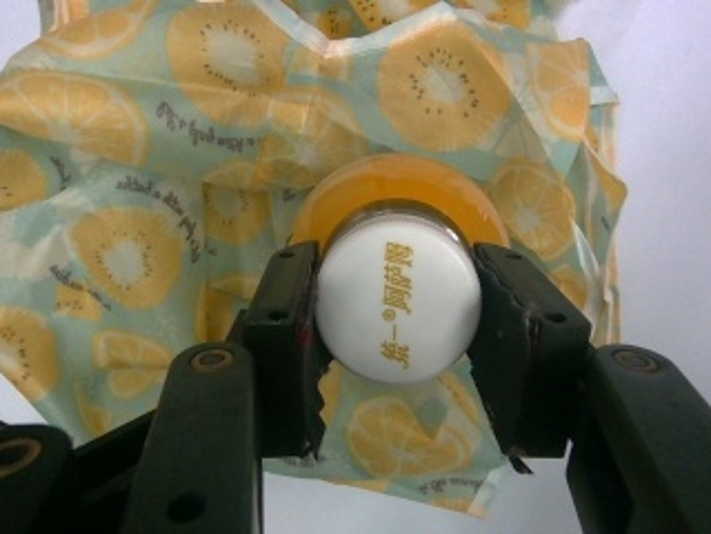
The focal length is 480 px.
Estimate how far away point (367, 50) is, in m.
0.173
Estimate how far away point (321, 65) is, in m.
0.175
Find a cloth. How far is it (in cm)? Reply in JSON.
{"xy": [158, 127], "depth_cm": 17.6}
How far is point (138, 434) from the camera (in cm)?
7.0
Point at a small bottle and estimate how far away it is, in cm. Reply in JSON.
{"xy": [394, 216], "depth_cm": 9.1}
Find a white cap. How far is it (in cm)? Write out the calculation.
Location: (398, 305)
Edge pixels: (397, 214), (397, 381)
Size in pixels = 381 − 214 = 167 px
True size ≈ 3.3 cm
Depth = focal length × true size / size in pixels = 480 × 3.3 / 167 = 9.5 cm
